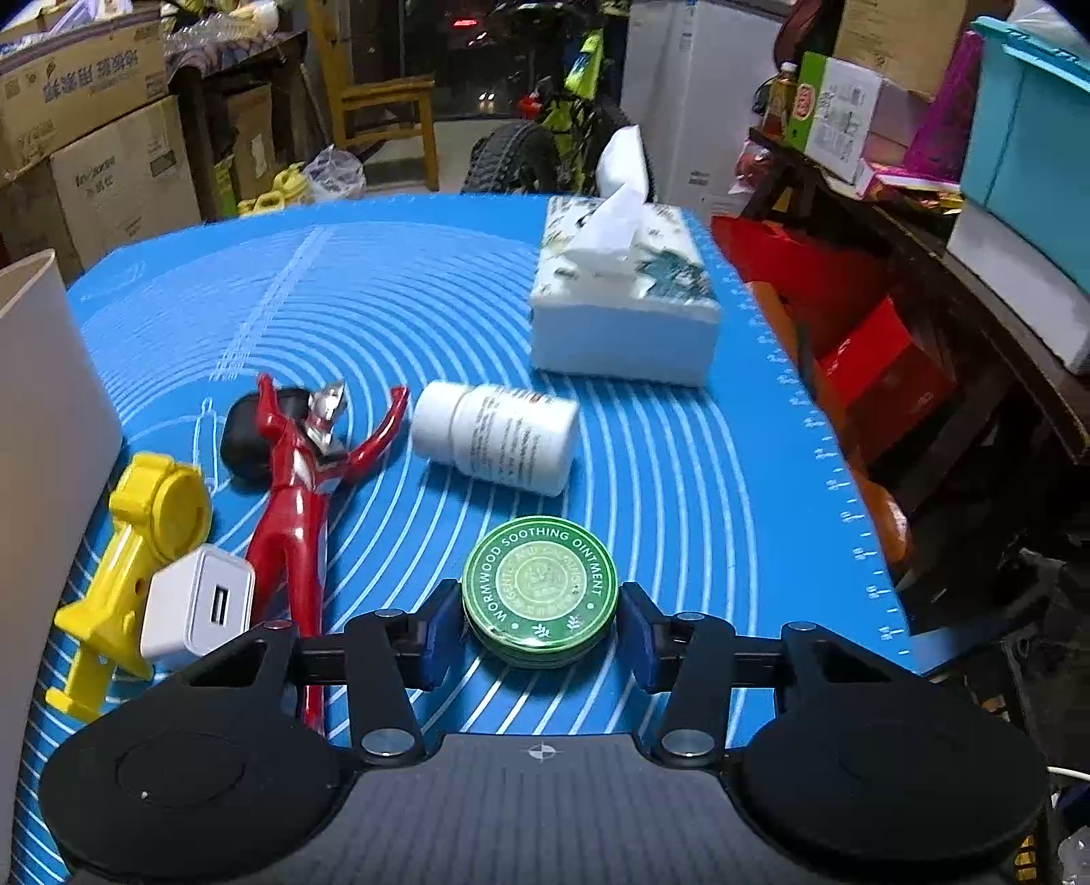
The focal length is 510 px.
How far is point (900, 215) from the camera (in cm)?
54.2
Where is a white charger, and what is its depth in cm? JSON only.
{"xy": [202, 597], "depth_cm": 12.7}
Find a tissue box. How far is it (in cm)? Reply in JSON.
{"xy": [648, 324], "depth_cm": 22.7}
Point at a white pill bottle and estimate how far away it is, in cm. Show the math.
Position in the image: (501, 434)
Edge pixels: (481, 479), (505, 387)
Span in pixels = sqrt((505 - 481)**2 + (479 - 387)**2) = 95 px
True span ~ 3.6 cm
Distance = focal length * true span / span in pixels = 510 * 3.6 / 95 = 19.3 cm
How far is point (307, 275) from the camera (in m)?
0.33
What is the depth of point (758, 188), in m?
0.90
